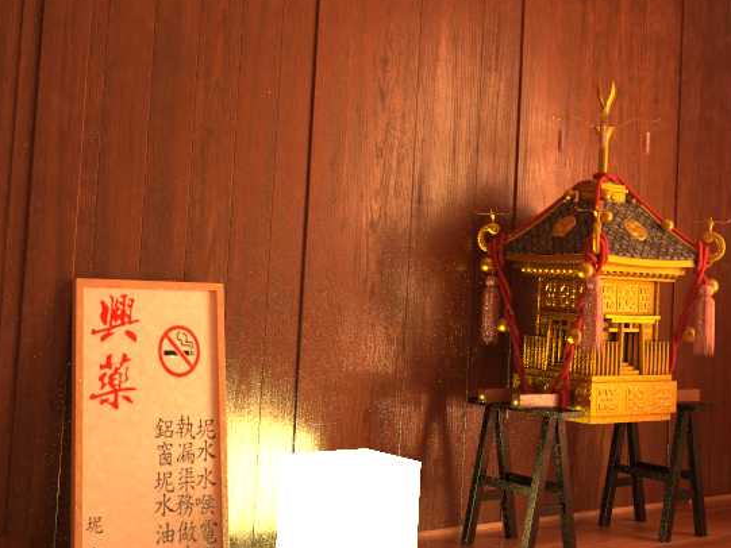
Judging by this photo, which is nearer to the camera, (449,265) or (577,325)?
(577,325)

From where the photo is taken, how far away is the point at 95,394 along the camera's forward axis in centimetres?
324

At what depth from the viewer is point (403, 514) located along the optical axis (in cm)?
333

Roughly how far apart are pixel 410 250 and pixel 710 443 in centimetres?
163

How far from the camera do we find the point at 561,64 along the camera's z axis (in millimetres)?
4193

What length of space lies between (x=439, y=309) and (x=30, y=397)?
51.6 inches

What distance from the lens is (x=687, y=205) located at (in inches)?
179

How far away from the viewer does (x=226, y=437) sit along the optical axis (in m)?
3.36

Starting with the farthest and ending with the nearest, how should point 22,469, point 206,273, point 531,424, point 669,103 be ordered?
point 669,103
point 531,424
point 206,273
point 22,469

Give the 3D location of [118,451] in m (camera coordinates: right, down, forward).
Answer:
(-0.63, 0.46, 3.23)

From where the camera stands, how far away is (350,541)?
3.25 m

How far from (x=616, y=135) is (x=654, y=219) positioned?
60 centimetres

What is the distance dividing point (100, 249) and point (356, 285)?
2.65ft

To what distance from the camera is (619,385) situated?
369 cm

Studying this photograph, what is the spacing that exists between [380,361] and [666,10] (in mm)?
1829

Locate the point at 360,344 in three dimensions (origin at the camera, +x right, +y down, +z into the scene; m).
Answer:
(-0.01, 0.22, 3.77)

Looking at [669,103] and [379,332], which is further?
[669,103]

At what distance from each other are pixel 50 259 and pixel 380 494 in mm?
1067

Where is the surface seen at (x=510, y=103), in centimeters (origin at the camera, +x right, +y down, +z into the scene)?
(50, -59, 407)

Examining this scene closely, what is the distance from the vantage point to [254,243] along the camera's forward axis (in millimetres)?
3573

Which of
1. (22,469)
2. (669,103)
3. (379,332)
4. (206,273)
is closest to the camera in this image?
(22,469)

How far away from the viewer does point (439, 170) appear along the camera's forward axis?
3919 millimetres

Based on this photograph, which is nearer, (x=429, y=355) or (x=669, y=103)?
(x=429, y=355)
